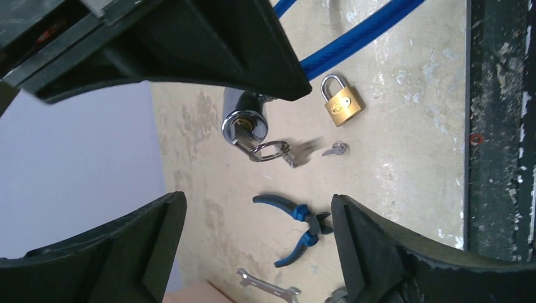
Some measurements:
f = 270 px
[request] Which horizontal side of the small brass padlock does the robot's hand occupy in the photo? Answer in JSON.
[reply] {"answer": "left"}
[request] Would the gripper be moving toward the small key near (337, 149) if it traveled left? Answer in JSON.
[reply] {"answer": false}
